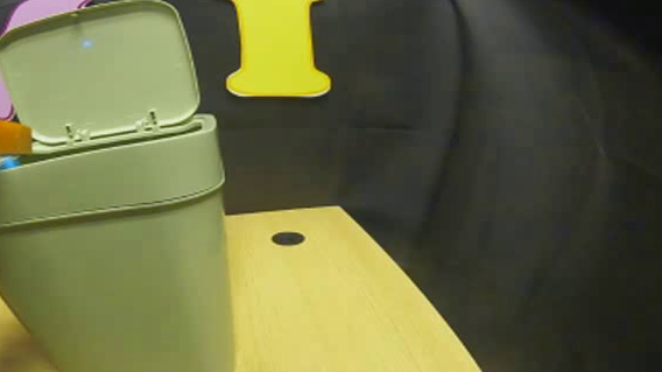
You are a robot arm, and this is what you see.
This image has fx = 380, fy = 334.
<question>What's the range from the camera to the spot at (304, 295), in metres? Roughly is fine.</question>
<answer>0.48 m</answer>
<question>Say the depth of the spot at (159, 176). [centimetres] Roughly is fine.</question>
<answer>19 cm</answer>
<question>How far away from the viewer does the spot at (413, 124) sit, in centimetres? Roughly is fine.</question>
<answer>74 cm</answer>
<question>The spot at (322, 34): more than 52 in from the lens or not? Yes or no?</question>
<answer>no</answer>
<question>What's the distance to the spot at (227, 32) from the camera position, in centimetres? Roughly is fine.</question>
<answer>53 cm</answer>
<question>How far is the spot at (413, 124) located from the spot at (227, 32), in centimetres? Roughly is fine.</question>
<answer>40 cm</answer>
